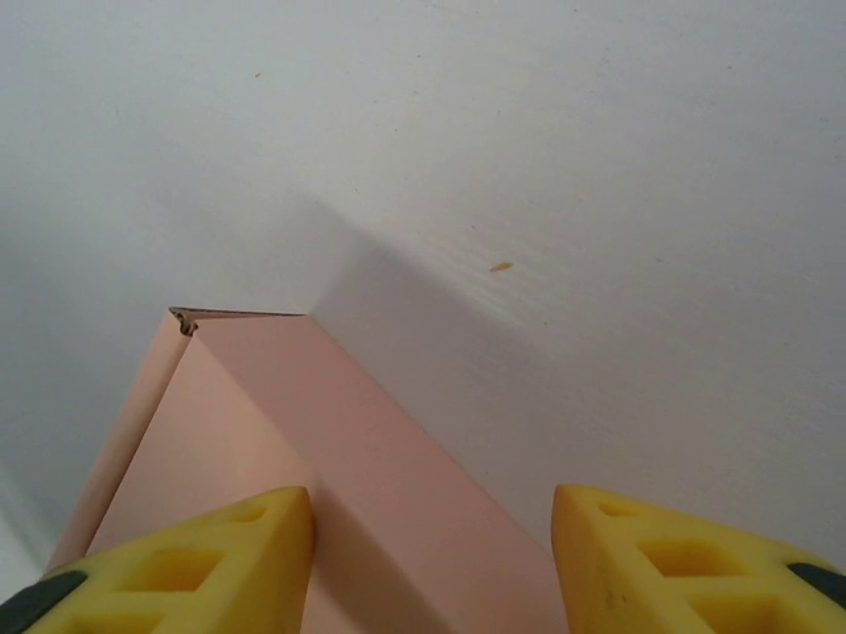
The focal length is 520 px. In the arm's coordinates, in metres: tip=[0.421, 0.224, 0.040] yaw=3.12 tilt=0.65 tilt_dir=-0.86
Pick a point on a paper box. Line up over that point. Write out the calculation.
Paper box: pixel (331, 503)
Spot straight below the gripper: (431, 512)
Offset right in the picture ~ -0.012 m
Offset up in the picture ~ 0.004 m
Picture right, in the arm's axes = (cos(yaw), sin(yaw)) = (cos(3.12), sin(3.12)) = (-1.000, 0.022)
Picture up, in the arm's axes = (-sin(yaw), cos(yaw)) = (-0.022, -1.000)
Move = offset right * picture right + offset up * picture up = -0.012 * (-1.000, 0.022) + 0.004 * (-0.022, -1.000) = (0.012, -0.004) m
New position = tip + move = (0.421, 0.224) + (0.012, -0.004) = (0.433, 0.220) m
Distance to move = sqrt(0.012**2 + (-0.004)**2) = 0.013 m
Lined up to begin with (within 0.02 m)? 0.013 < 0.02, so yes
